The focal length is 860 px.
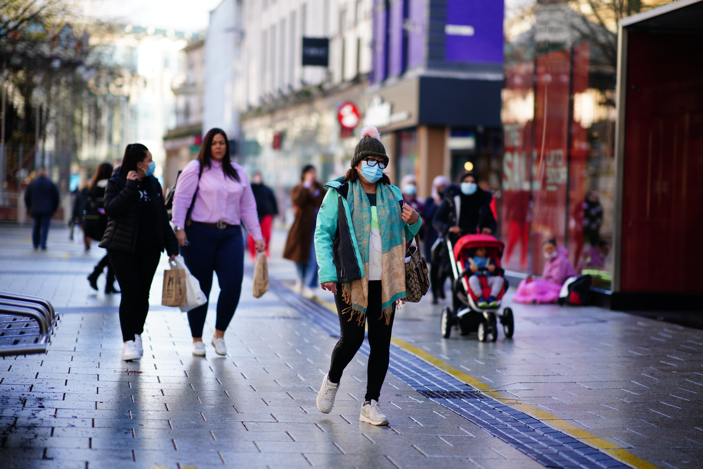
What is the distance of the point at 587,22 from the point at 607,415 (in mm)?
8031

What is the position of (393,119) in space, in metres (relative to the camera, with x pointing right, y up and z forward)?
(1.08, 2.94, 22.06)

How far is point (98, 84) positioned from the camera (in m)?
30.6

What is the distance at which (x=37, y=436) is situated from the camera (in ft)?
15.2

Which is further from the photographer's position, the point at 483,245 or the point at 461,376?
the point at 483,245

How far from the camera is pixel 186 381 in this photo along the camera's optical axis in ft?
20.6

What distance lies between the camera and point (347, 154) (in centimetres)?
2777

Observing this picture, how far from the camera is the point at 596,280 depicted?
11781 millimetres

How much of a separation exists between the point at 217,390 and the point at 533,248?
898cm

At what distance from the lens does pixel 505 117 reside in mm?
15406

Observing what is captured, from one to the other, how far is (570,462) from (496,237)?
12.1 metres

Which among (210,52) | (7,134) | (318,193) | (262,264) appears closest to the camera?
(262,264)

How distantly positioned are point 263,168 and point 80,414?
37.9 m

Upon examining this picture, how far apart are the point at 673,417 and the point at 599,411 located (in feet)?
1.51

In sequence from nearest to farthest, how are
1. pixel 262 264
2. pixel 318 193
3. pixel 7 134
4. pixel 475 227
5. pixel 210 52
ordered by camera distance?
1. pixel 262 264
2. pixel 475 227
3. pixel 318 193
4. pixel 7 134
5. pixel 210 52

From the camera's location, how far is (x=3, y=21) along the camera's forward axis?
18.3 meters

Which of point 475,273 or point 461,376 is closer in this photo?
point 461,376

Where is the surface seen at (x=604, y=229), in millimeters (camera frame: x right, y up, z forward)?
(3475, 62, 11836)

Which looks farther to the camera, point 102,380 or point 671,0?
point 671,0

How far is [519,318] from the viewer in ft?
34.1

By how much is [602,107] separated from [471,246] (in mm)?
4537

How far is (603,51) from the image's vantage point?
11.9 m

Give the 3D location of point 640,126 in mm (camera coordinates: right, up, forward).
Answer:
(3765, 1409, 11211)
